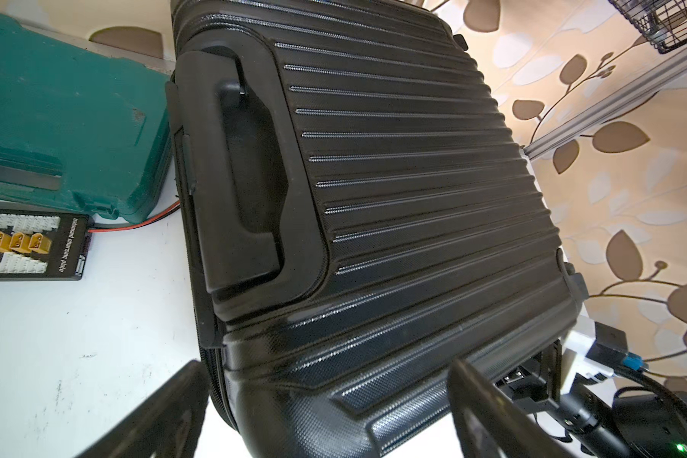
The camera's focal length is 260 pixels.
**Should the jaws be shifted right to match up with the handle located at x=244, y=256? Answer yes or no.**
No

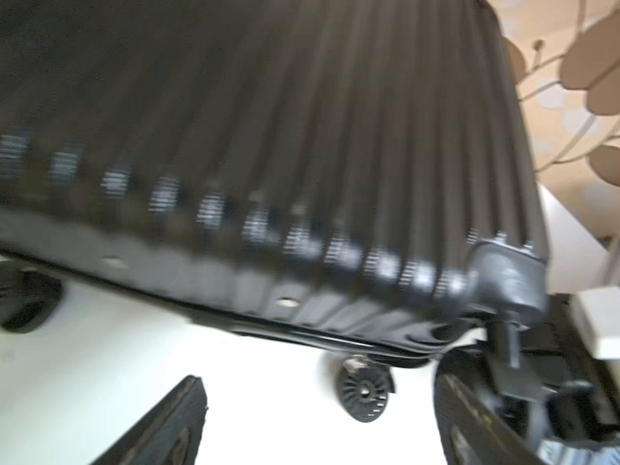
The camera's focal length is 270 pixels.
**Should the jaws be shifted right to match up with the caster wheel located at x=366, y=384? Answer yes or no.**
Yes

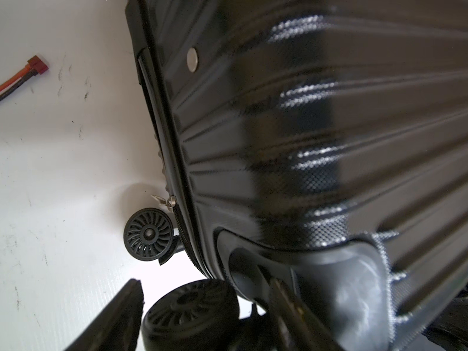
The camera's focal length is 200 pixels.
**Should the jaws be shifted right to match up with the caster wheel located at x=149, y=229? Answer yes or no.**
No

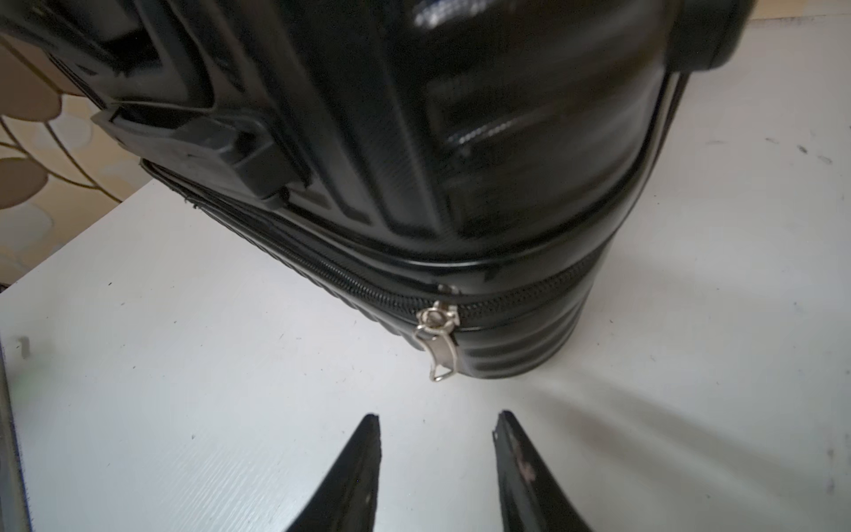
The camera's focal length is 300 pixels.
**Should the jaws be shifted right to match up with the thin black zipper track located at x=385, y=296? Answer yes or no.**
No

